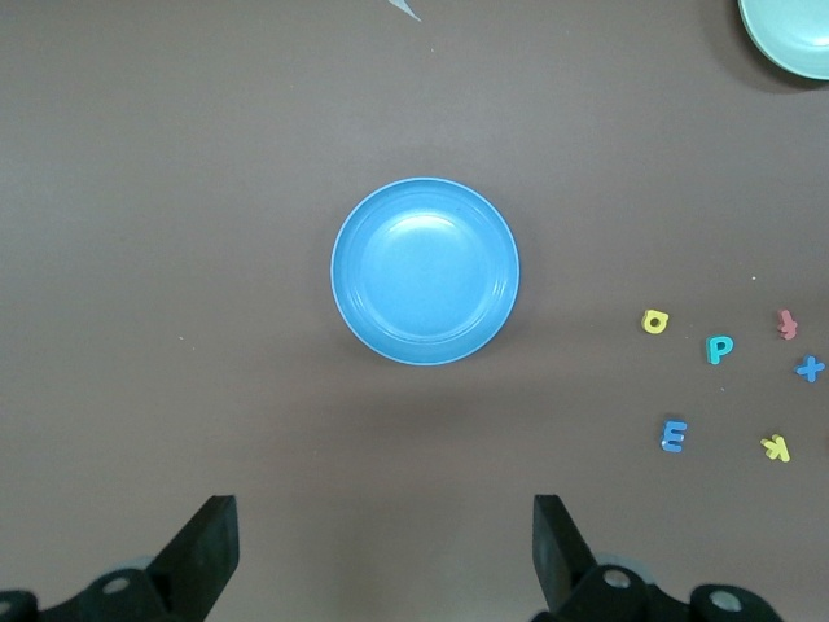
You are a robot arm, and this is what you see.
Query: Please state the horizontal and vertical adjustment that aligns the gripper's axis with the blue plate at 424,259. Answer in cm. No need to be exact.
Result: Right by 2 cm / up by 9 cm
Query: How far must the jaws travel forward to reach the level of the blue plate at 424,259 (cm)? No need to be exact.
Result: About 39 cm
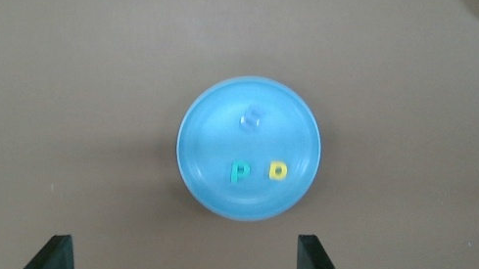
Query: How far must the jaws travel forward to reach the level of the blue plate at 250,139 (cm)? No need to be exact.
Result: About 38 cm
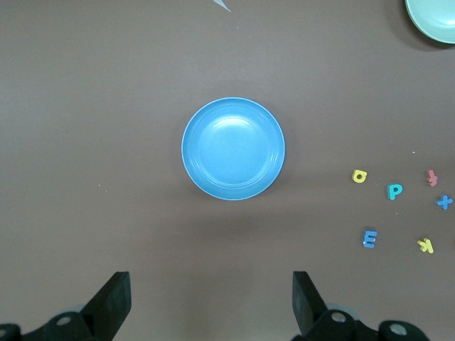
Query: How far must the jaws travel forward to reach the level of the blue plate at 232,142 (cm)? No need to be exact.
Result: About 39 cm
